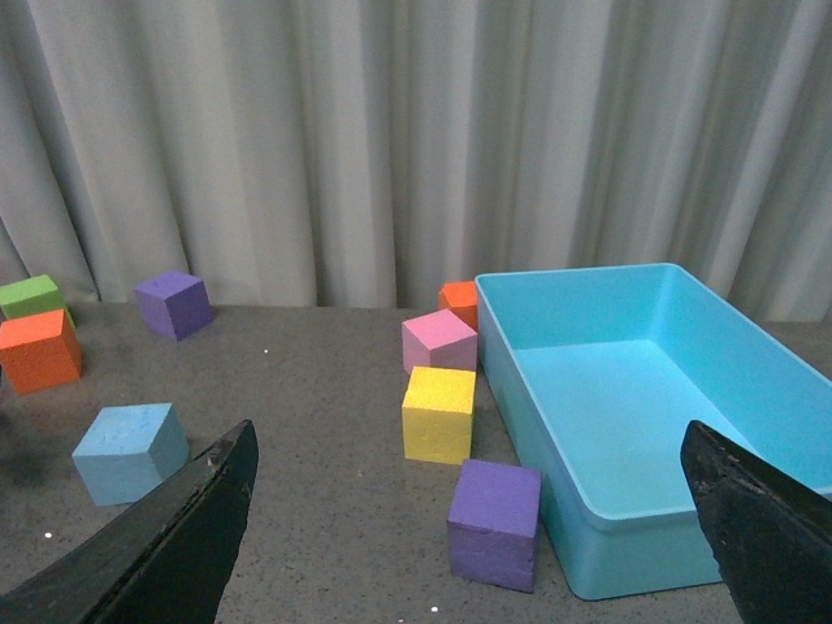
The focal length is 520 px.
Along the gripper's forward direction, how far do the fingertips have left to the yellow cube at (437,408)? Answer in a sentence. Ignoring sideways offset, the yellow cube at (437,408) is ahead of the fingertips along the tool axis by 10.2 inches.
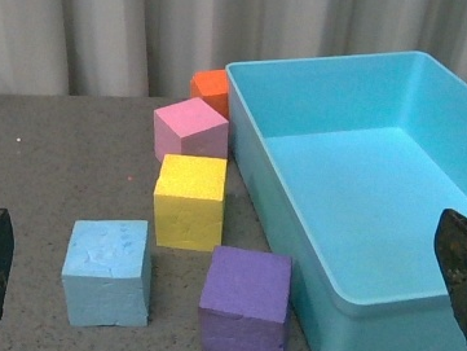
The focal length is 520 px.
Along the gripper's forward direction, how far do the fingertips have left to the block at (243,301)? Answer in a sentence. Ignoring sideways offset, the block at (243,301) is ahead of the fingertips along the tool axis by 6.3 inches.
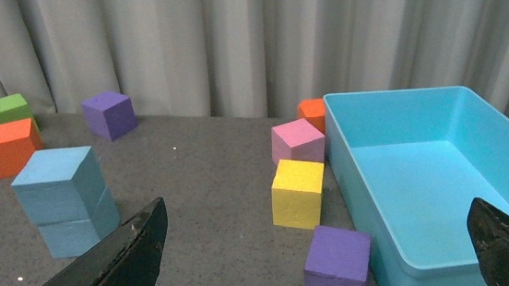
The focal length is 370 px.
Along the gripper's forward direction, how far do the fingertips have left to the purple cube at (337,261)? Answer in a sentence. Ignoring sideways offset, the purple cube at (337,261) is ahead of the fingertips along the tool axis by 6.3 inches.
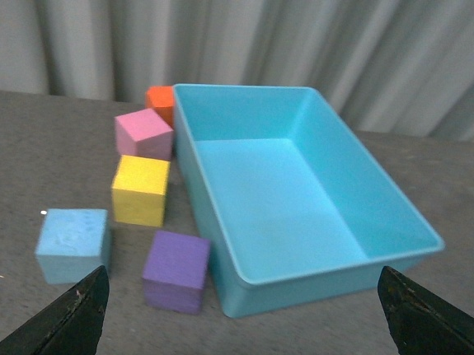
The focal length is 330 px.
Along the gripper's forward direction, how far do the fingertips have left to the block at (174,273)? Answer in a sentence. Ignoring sideways offset, the block at (174,273) is ahead of the fingertips along the tool axis by 6.2 inches.
